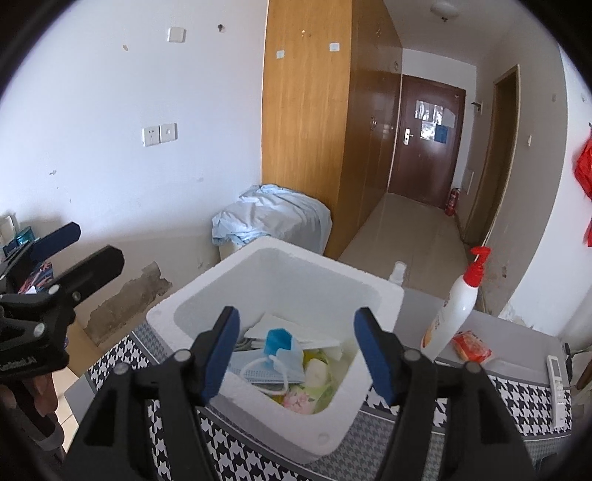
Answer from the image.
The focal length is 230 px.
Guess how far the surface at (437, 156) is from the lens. Approximately 277.8 cm
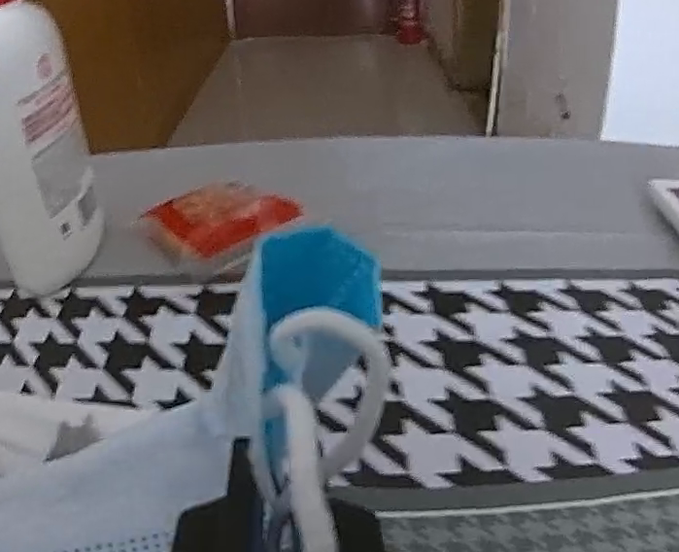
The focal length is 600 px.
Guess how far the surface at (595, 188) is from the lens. Approximately 36.3 cm
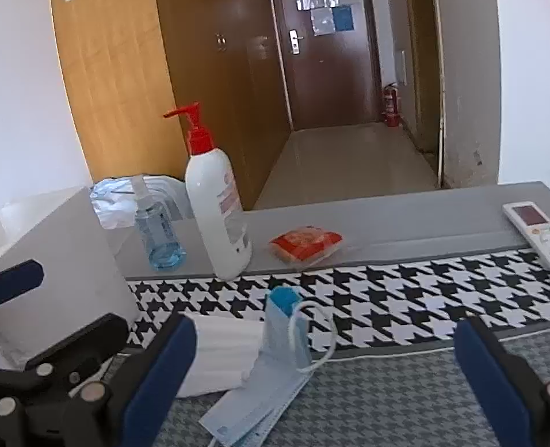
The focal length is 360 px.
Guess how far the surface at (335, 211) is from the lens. Approximately 50.0 cm
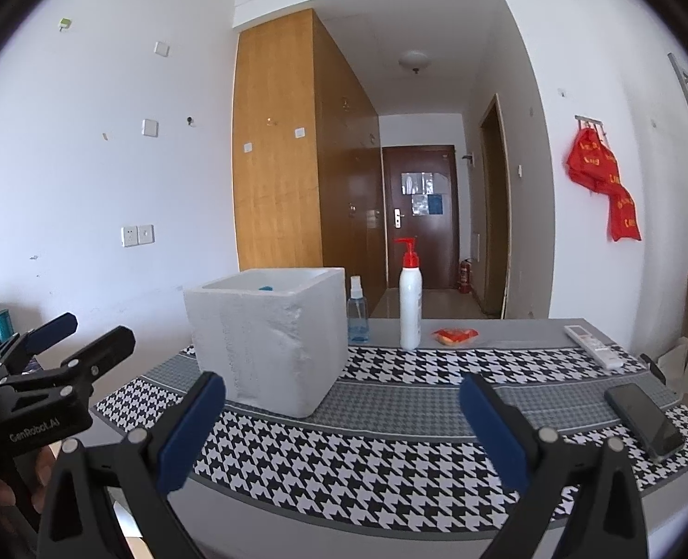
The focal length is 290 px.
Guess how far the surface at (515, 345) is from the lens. Approximately 46.4 cm
